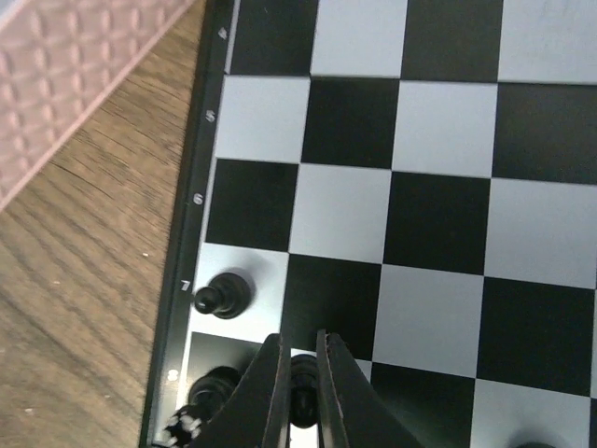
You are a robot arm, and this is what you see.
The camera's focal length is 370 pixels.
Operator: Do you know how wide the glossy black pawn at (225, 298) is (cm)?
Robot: 1.5
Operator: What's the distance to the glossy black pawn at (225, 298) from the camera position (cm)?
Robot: 11.4
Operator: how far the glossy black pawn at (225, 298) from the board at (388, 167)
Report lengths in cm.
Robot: 6.9
